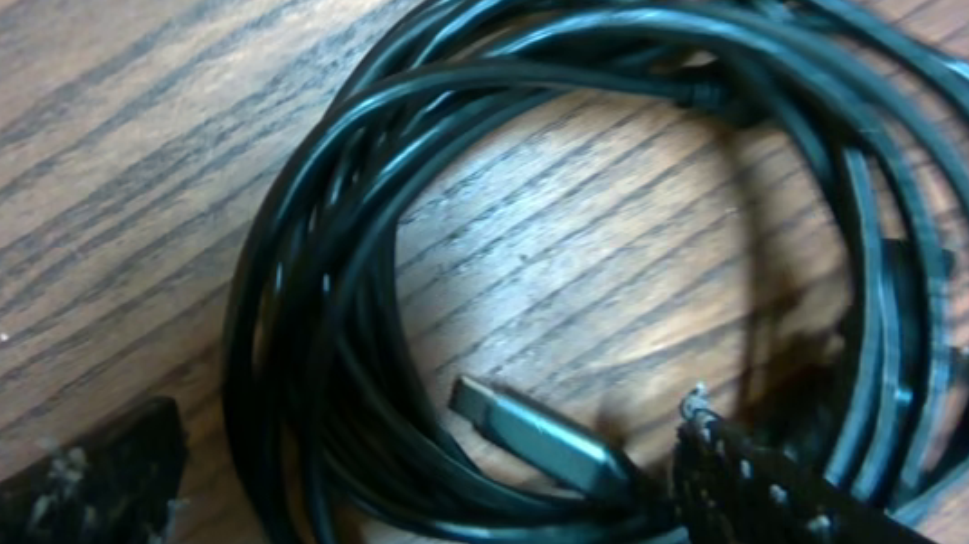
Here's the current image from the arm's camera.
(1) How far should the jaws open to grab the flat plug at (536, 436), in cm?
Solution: 1.1
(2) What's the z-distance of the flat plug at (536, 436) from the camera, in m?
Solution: 0.110
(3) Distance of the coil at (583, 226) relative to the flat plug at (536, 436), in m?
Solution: 0.041
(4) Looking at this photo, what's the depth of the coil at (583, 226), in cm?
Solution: 11.6
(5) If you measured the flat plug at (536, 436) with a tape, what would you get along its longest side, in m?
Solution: 0.039
